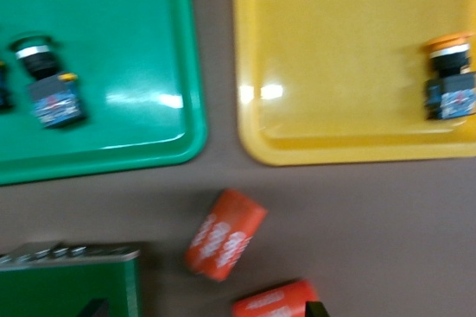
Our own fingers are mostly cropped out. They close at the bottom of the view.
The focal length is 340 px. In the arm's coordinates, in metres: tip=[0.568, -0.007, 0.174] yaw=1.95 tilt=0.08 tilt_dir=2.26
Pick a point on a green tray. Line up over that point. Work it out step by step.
Green tray: pixel (126, 155)
Going straight down, the gripper lands at: (206, 236)
Gap right in the picture ~ -0.073 m
Gap up in the picture ~ 0.077 m
Picture right, in the arm's axes = (cos(yaw), sin(yaw)) = (cos(1.95), sin(1.95)) = (-0.370, 0.929)
Picture up, in the arm's axes = (-sin(yaw), cos(yaw)) = (-0.929, -0.370)
Move = gap right * picture right + gap up * picture up = -0.073 * (-0.370, 0.929) + 0.077 * (-0.929, -0.370) = (-0.045, -0.096) m
New position = tip + move = (0.568, -0.007) + (-0.045, -0.096) = (0.523, -0.103) m
Length of the move = sqrt((-0.045)**2 + (-0.096)**2) = 0.106 m
Lined up before moving (within 0.02 m)? 0.106 >= 0.02, so no
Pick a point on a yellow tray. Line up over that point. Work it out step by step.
Yellow tray: pixel (368, 152)
Going straight down, the gripper lands at: (206, 236)
Gap right in the picture ~ 0.157 m
Gap up in the picture ~ 0.077 m
Picture right, in the arm's axes = (cos(yaw), sin(yaw)) = (cos(1.95), sin(1.95)) = (-0.370, 0.929)
Picture up, in the arm's axes = (-sin(yaw), cos(yaw)) = (-0.929, -0.370)
Move = gap right * picture right + gap up * picture up = 0.157 * (-0.370, 0.929) + 0.077 * (-0.929, -0.370) = (-0.130, 0.117) m
New position = tip + move = (0.568, -0.007) + (-0.130, 0.117) = (0.438, 0.110) m
Length of the move = sqrt((-0.130)**2 + 0.117**2) = 0.175 m
Lined up before moving (within 0.02 m)? 0.175 >= 0.02, so no
